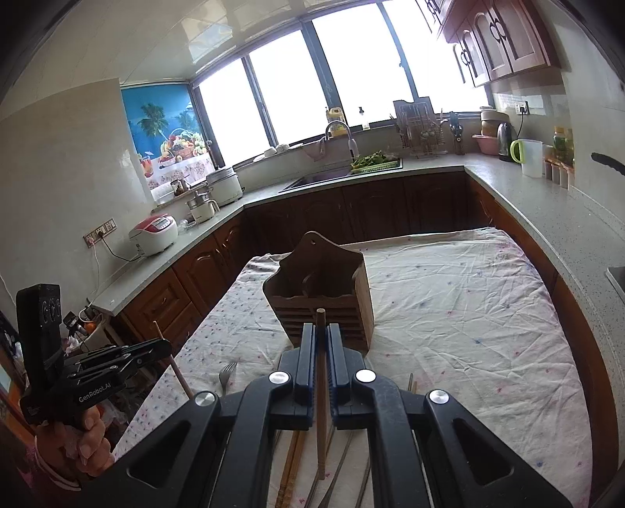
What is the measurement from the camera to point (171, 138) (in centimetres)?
166.6

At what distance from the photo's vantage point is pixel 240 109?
1.897 m

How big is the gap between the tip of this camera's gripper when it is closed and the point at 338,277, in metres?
0.246

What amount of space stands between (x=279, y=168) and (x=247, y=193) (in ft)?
1.359

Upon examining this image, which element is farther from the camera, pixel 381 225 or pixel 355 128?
pixel 355 128

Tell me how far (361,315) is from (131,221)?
1704 mm

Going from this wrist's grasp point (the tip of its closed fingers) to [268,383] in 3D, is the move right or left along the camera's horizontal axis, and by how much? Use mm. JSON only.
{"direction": "left", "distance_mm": 18}

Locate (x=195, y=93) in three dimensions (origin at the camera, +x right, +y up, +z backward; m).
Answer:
(-1.304, 1.865, -1.808)

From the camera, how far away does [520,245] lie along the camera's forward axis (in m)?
0.500

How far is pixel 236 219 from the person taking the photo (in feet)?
5.054

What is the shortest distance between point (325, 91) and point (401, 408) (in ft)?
7.072

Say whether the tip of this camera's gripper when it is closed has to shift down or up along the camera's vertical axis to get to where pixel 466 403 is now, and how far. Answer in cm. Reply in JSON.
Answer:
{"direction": "down", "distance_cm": 13.9}

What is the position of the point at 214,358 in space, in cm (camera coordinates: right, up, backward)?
(-21.5, -18.9, -44.3)

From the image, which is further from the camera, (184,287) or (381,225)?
(381,225)

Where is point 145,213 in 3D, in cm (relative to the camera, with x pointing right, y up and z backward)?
(-125.7, 40.1, -139.4)

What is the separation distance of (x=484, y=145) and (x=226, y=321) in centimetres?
168.7

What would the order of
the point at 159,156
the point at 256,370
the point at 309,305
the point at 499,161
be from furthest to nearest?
the point at 159,156, the point at 499,161, the point at 256,370, the point at 309,305

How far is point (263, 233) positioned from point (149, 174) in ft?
3.708

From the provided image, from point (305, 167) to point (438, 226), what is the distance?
1.164 metres

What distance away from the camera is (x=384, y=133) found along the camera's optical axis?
4.930 ft

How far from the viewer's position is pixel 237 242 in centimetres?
154.3

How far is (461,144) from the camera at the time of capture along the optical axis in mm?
1225

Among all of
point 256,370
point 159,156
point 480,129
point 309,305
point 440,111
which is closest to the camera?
point 309,305

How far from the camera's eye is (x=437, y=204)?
1.184m

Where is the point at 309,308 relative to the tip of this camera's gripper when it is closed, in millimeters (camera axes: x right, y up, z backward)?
(-13, -23, -224)

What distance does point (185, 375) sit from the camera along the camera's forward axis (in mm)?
416

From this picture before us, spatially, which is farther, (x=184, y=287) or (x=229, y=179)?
(x=229, y=179)
